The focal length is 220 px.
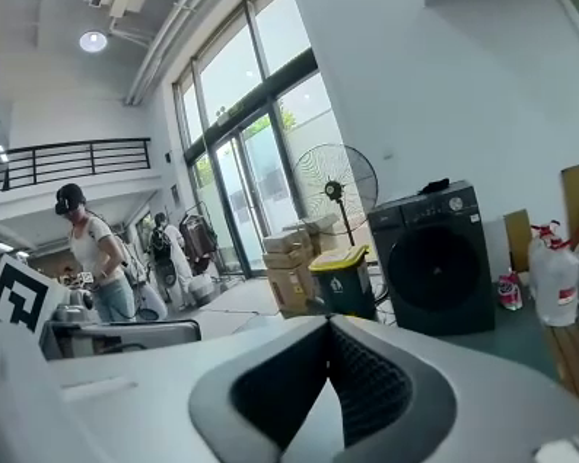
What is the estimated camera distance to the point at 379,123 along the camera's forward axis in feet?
5.567

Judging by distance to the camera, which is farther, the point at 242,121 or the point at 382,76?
the point at 242,121

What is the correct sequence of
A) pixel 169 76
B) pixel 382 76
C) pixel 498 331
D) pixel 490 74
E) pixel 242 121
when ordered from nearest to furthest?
pixel 498 331
pixel 490 74
pixel 382 76
pixel 242 121
pixel 169 76

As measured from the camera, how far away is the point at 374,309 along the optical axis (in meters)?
1.662

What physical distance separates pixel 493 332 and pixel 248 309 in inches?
95.63

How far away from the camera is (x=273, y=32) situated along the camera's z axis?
2525mm

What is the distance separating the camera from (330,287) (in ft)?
5.338

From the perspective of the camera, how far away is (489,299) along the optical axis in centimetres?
86.6

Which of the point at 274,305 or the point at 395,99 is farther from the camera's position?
the point at 274,305

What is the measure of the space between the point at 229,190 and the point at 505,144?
3843 mm

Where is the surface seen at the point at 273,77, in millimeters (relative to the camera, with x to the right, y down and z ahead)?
(-284, -2046, 2590)

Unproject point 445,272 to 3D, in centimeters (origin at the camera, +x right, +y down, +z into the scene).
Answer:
(81.3, 23.8, 98.0)

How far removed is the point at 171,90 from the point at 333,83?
4.550 meters

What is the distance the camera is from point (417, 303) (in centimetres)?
112.4

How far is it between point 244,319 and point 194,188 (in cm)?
326.9

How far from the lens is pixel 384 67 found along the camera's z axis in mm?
1509

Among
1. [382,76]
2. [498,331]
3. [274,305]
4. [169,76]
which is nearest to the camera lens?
[498,331]

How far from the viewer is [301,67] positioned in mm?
2301

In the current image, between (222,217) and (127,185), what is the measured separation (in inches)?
105.21

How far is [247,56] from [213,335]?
3.905 metres

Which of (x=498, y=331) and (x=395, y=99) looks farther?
(x=395, y=99)

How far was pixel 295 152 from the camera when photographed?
108.94 inches

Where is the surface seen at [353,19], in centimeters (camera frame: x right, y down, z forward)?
(52.8, -204.7, 151.6)
